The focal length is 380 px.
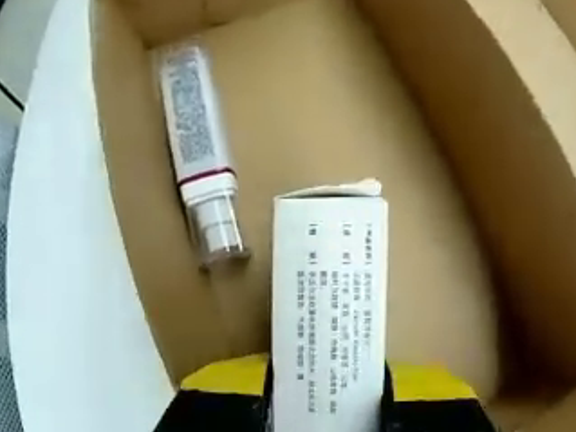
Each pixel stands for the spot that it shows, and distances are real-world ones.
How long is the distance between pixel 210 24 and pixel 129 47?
6.5 centimetres

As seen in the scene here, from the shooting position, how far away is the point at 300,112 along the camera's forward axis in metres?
0.214

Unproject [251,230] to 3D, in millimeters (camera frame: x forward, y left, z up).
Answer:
(201, 19, -8)

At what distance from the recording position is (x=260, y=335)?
0.190 meters

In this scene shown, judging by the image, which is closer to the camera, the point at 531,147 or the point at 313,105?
the point at 531,147

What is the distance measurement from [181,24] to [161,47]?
0.022 metres

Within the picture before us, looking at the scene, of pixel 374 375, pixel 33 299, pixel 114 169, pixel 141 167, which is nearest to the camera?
pixel 374 375

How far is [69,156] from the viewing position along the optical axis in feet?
0.730

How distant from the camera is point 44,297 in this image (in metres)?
0.205

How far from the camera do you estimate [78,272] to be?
207 millimetres

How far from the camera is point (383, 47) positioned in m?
0.221

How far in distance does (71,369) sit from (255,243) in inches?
5.67

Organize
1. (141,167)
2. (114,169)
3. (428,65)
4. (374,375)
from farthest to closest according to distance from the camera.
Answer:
(428,65), (141,167), (114,169), (374,375)

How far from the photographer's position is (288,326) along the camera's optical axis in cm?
9.1

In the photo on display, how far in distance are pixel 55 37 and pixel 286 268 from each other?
291 millimetres

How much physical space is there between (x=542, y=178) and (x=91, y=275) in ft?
0.793

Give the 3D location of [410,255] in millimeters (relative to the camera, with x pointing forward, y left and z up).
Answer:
(195, -65, -22)

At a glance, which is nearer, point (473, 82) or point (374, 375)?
point (374, 375)

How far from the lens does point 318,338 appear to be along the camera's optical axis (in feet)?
0.293

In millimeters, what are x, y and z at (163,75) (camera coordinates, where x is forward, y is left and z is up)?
(195, 71, 77)

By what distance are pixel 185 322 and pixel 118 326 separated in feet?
0.298

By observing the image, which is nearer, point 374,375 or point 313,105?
point 374,375

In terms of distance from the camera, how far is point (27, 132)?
22.9cm
